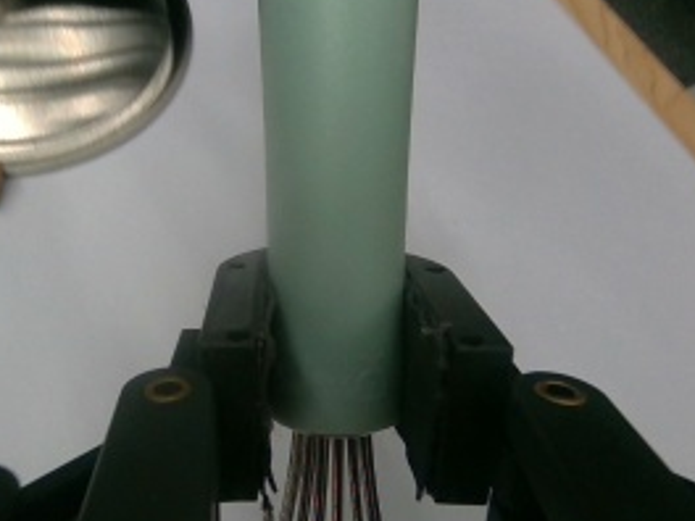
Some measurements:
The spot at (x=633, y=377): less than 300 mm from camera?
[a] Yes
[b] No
a

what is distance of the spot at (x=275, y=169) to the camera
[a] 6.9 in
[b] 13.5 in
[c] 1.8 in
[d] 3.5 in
d

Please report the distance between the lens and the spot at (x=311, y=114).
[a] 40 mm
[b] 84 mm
b

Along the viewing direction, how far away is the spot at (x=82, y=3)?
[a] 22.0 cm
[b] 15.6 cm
a

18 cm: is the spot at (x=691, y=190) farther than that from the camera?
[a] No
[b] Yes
b

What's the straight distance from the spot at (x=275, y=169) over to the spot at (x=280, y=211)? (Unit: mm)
7 mm

